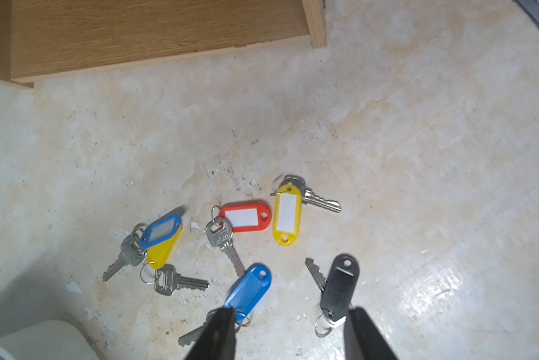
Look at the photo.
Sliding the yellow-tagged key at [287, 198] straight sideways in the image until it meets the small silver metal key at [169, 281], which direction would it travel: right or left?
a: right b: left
b
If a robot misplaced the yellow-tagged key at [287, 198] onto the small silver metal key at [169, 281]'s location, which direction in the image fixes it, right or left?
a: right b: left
a
